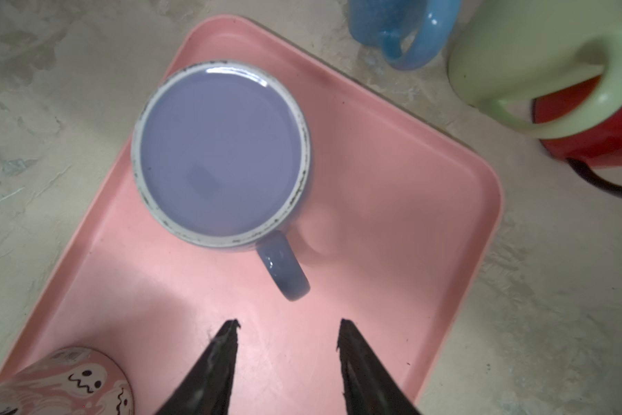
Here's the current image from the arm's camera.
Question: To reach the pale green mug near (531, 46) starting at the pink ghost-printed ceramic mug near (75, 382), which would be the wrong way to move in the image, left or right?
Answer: left

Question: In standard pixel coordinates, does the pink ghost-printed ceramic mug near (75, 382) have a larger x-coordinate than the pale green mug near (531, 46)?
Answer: no

